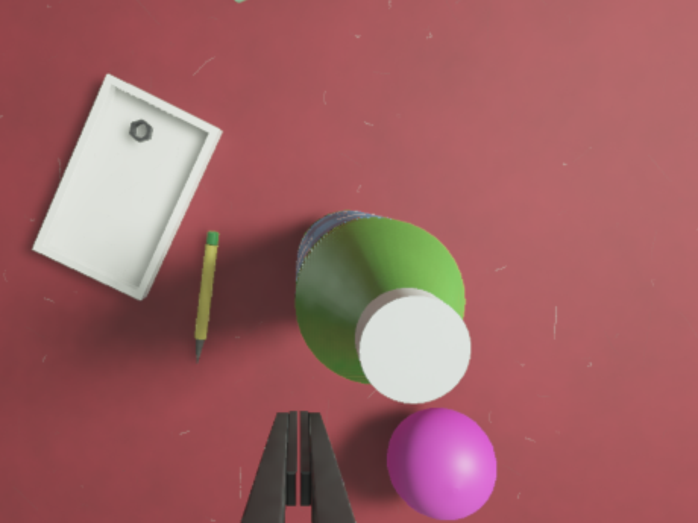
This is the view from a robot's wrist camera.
[request] Which is more close to camera, the ball at column 442, row 464 or the bottle at column 396, row 325?
[reply] the bottle
[request] What's the spatial distance between the pen at column 205, row 291 and the nut at column 134, row 131 (centimetres)? Round it.
[reply] around 11 cm
[request] How far does the pen at column 205, row 291 lie from the point of view of this shot (centimetres)? Round it.
[reply] around 34 cm
[request] Estimate depth: the nut at column 134, row 131. In centimetres, please. Round it.
[reply] around 33 cm
[request] What is the distance between the camera and the spot at column 333, row 243 (centimetres)? Round it.
[reply] around 20 cm
[request] How far does the camera sit from the tray at column 126, row 188 (centimetres)? Round it.
[reply] around 34 cm
[request] How distant is the ball at column 442, row 464 from the tray at column 126, row 188 (centimetres)? Round it.
[reply] around 26 cm
[request] Q: distance between the spot at column 580, row 273 and the bottle at column 396, row 325 (centimetres)? Round it.
[reply] around 27 cm
